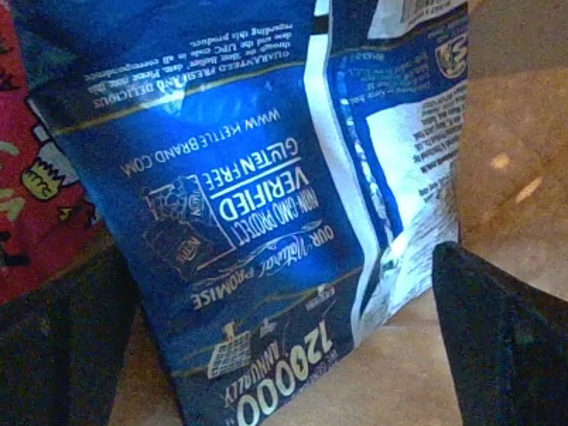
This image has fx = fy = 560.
pixel (147,270) depth ... 12.3 centimetres
pixel (543,364) compared to pixel (109,281), nearer ... pixel (543,364)
depth reading for pixel (457,265) ... 13.1 centimetres
pixel (71,354) depth value ... 10.6 centimetres
measured depth of pixel (82,361) ... 11.1 centimetres
